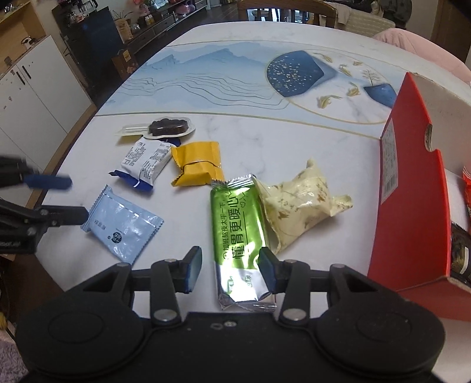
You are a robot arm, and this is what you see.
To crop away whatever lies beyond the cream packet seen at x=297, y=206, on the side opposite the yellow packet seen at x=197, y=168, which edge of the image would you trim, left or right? Right.
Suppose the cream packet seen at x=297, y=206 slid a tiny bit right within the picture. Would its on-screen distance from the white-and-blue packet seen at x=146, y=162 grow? Yes.
